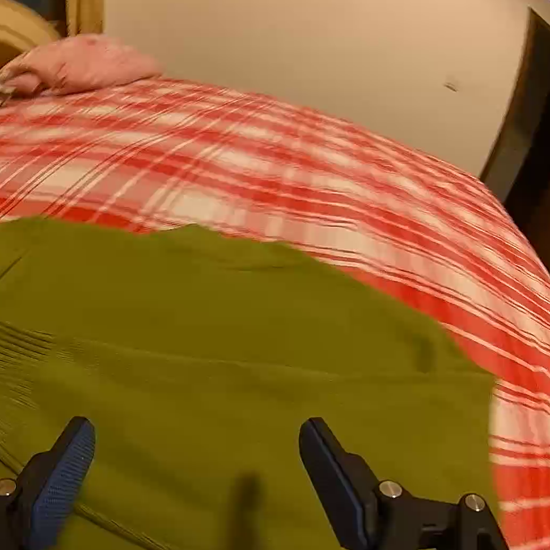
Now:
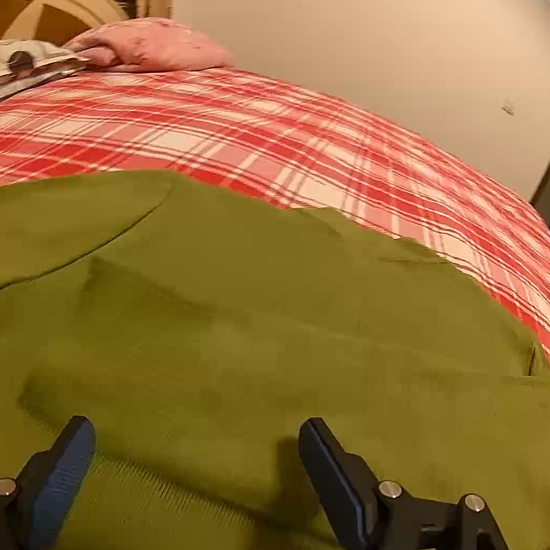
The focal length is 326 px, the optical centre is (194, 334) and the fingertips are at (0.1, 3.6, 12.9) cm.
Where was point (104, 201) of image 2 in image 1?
out of view
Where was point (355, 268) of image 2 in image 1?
[214, 283]
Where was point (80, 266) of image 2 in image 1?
out of view
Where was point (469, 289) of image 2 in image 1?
[344, 284]
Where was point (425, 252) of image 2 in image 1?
[293, 253]
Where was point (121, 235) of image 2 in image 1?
out of view
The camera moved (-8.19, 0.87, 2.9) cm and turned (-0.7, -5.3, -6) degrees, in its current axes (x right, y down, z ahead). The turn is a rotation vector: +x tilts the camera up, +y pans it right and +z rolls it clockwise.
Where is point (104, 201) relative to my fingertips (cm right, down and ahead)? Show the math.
Match in image 1: out of view, so can't triangulate
Estimated depth ≈ 21.0 cm
Right of the camera ≈ -6.4 cm
Down from the camera ≈ -9.4 cm
Offset = (right, down, depth) − fingertips = (-6.4, -9.4, 21.0) − (0.1, 3.6, 12.9) = (-6.5, -13.0, 8.1) cm
If I closed now, would that point be between the fingertips? no
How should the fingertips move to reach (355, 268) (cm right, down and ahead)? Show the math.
Match in image 1: (214, 283)
Lens distortion: too large to triangulate
Estimated depth ≈ 19.7 cm
Right of the camera ≈ 10.8 cm
Down from the camera ≈ -4.4 cm
Offset = (right, down, depth) − fingertips = (10.8, -4.4, 19.7) − (0.1, 3.6, 12.9) = (10.7, -8.0, 6.8) cm
If I closed now, would that point be between the fingertips? no
